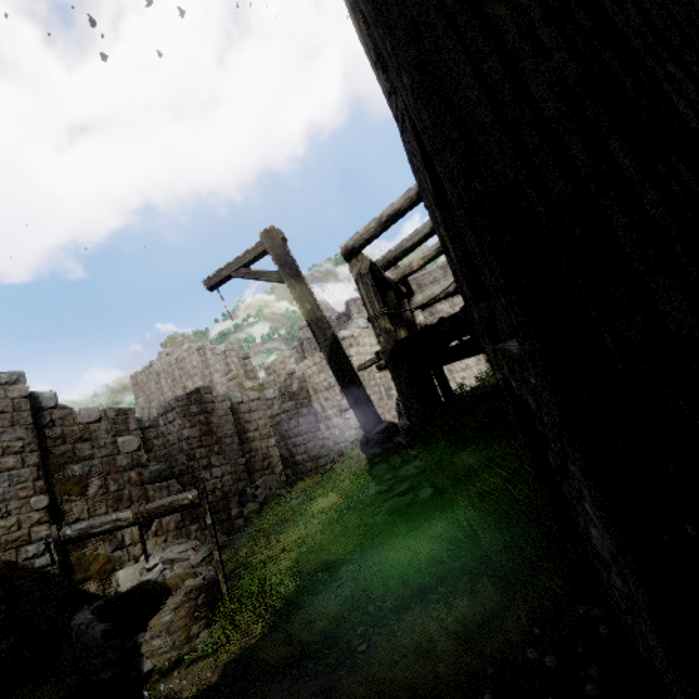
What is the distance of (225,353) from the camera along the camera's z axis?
2860 cm

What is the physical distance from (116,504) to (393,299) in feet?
30.2

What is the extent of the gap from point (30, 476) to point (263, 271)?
304 inches

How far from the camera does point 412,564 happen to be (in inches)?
175

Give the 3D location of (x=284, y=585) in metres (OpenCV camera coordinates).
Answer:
(-0.78, 2.82, 5.59)

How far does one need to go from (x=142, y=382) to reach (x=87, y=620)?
3094 centimetres

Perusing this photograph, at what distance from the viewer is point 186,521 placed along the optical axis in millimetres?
13152

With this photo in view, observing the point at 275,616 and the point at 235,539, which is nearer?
the point at 275,616

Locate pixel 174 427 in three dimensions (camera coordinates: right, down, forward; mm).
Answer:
(-5379, 2404, 14129)

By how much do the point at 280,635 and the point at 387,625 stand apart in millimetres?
1144

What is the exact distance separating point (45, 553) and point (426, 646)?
10.6 m

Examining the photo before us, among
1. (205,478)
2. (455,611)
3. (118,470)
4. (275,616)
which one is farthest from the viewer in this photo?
(205,478)

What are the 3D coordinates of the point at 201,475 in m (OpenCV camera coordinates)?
(-4.40, 3.73, 13.68)

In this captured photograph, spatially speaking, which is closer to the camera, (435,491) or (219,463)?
(435,491)

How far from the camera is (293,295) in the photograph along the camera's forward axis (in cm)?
730

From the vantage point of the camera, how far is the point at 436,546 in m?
4.41

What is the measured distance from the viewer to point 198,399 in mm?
14563

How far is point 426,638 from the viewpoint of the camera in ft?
9.55

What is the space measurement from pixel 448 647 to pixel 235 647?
10.2 feet

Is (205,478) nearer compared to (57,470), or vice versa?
(57,470)

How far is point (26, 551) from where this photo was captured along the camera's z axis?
9652 millimetres

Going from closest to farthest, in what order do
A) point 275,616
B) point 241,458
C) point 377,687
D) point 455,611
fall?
point 377,687, point 455,611, point 275,616, point 241,458

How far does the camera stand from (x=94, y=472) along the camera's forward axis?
38.2 ft
